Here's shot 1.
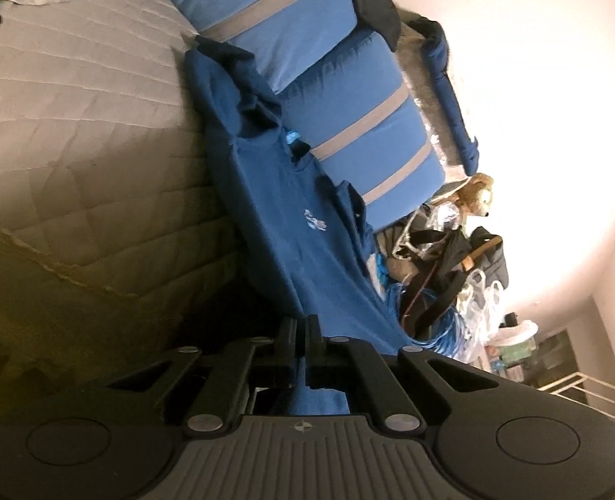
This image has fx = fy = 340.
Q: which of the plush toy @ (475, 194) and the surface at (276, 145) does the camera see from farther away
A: the plush toy @ (475, 194)
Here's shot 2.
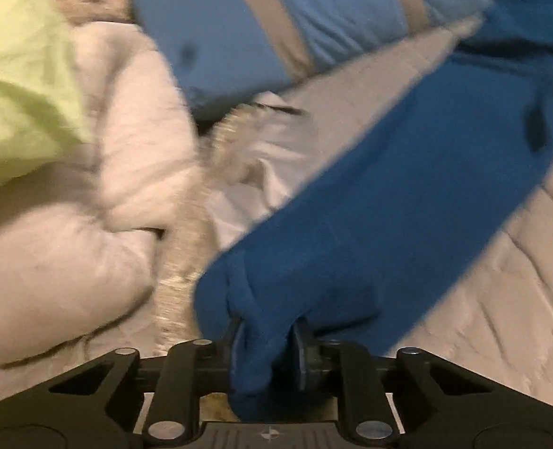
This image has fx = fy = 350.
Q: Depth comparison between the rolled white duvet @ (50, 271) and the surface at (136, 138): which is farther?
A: the surface at (136, 138)
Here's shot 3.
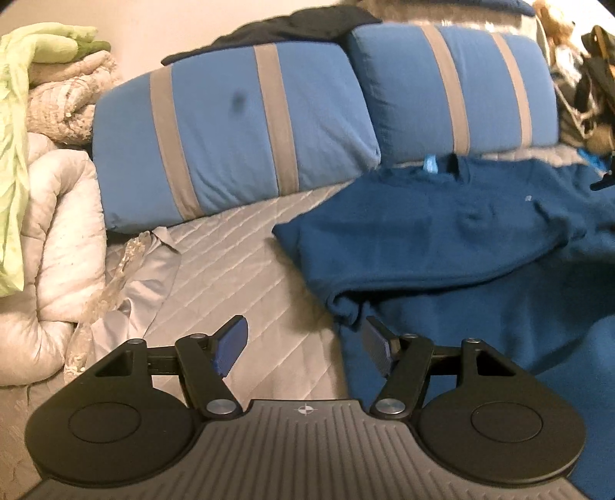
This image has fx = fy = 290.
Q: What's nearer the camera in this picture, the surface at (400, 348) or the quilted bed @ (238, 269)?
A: the surface at (400, 348)
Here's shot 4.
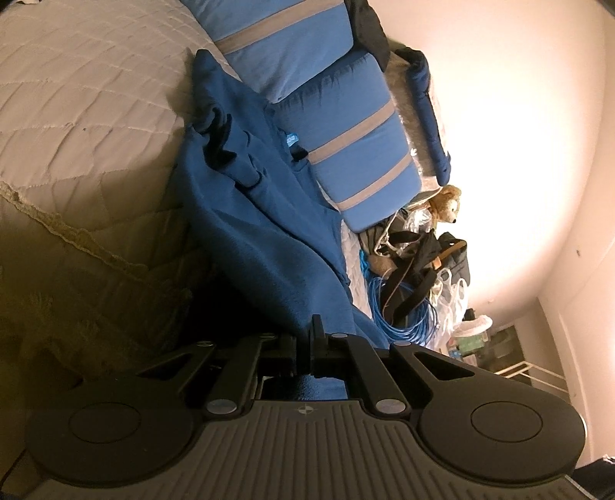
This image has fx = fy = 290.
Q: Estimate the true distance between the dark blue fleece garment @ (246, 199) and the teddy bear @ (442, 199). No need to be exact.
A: 1.22 m
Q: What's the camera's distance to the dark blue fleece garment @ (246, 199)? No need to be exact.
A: 0.36 m
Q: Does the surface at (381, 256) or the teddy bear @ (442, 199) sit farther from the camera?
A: the teddy bear @ (442, 199)
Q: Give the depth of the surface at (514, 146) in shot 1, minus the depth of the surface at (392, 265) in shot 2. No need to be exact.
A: 1.15 m
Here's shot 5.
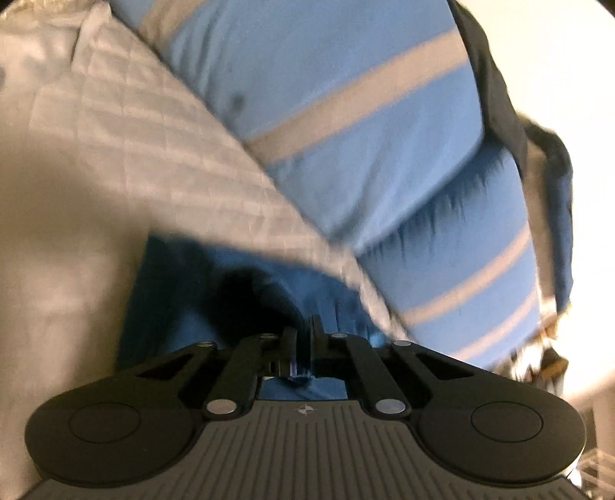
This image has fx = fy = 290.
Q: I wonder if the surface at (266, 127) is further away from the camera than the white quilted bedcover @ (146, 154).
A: yep
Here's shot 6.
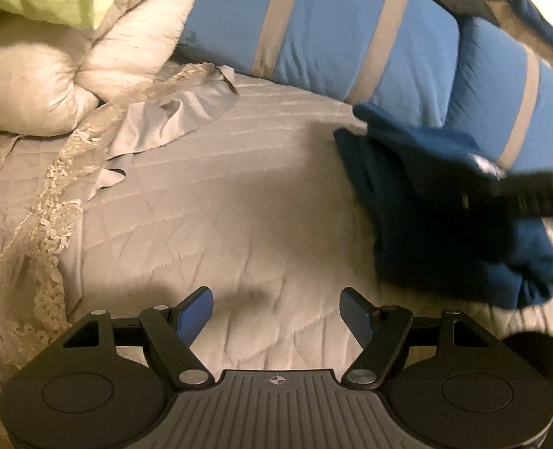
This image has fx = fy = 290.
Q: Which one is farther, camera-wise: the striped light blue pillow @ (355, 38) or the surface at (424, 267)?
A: the striped light blue pillow @ (355, 38)
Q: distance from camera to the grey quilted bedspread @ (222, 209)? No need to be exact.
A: 0.26 m
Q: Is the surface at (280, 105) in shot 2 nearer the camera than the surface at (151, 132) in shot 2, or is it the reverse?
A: the surface at (151, 132) in shot 2
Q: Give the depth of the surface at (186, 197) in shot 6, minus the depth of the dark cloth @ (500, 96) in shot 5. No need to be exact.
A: -0.07 m
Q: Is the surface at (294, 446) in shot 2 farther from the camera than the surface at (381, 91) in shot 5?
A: nope
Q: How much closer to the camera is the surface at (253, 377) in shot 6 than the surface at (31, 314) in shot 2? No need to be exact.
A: 0.19 m
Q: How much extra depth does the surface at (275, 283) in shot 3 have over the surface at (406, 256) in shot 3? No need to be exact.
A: 0.05 m
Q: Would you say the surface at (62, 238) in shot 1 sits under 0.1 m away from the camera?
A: nope
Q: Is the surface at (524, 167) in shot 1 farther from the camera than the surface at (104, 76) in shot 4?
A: yep
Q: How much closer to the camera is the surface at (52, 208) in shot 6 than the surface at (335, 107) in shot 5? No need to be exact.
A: 0.07 m
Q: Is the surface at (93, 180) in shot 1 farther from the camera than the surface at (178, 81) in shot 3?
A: nope
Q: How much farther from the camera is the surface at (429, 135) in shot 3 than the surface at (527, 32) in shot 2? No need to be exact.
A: 0.26 m
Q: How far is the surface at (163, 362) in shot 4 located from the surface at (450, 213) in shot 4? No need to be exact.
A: 1.48 m
